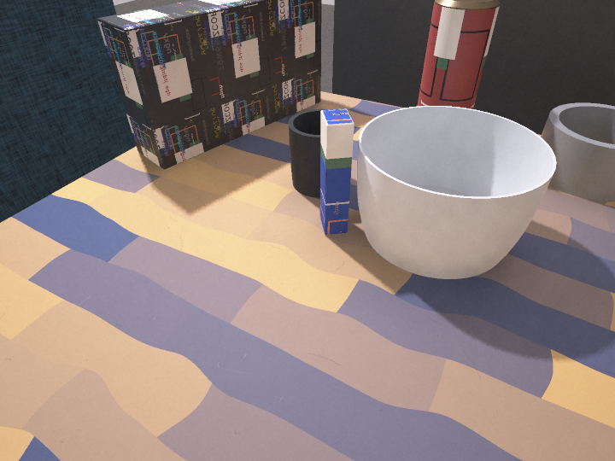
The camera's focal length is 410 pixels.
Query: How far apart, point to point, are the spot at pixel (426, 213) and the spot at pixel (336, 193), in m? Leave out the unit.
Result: 0.07
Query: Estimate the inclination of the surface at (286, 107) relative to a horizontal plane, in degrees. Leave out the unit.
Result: 90
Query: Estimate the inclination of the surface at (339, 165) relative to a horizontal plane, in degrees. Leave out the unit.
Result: 90
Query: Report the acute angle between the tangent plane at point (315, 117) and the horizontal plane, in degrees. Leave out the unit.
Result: 90
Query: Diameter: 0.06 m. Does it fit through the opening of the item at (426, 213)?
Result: Yep.
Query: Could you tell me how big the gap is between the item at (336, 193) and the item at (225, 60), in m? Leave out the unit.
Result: 0.16
